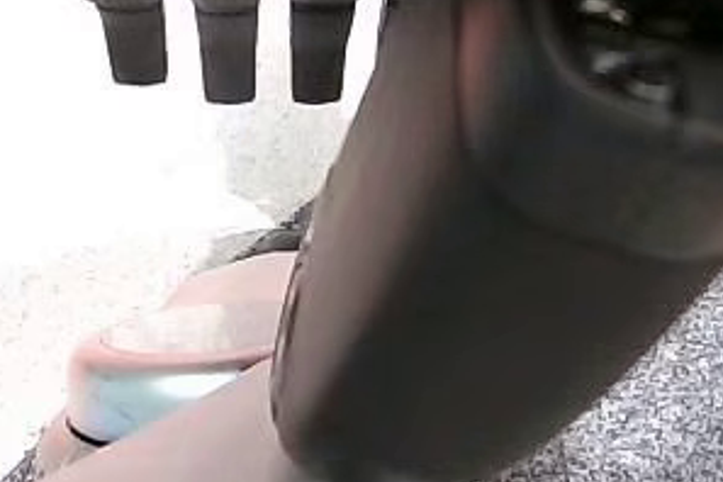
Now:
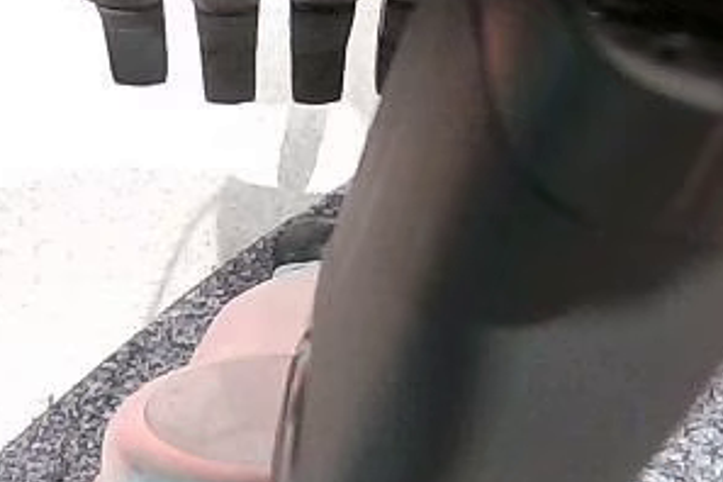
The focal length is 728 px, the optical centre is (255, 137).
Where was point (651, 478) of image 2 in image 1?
[626, 459]
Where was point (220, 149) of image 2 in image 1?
[193, 178]
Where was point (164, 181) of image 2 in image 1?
[142, 211]
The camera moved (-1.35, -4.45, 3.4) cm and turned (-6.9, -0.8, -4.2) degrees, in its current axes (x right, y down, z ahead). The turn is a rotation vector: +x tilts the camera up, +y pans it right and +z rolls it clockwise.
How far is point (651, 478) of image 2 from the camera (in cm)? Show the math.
Same point in image 1: (626, 459)
Lens distortion: small
Corrected for the turn = (626, 459) rotated by (6.9, 0.8, 4.2) degrees = (601, 386)
Disparity in y = 386 − 478 = -92 px
Pixels from centre = 386 − 137 = 249 px
Depth = (focal length × move down − pixels from centre × move ahead) / disparity = (728 × (-4.45) − 249 × 3.4) / (-92) = (-3239.6 − 846.6) / (-92) = -4086.2 / (-92) = 44.4 cm
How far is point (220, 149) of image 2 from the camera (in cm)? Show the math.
Same point in image 1: (193, 178)
Lens distortion: small
Corrected for the turn = (193, 178) rotated by (6.9, 0.8, 4.2) degrees = (204, 86)
Disparity in y = 86 − 149 = -63 px
Pixels from centre = 86 − 137 = -51 px
Depth = (focal length × move down − pixels from centre × move ahead) / disparity = (728 × (-4.45) − (-51) × 3.4) / (-63) = (-3239.6 − (-173.4)) / (-63) = -3066.2 / (-63) = 48.7 cm
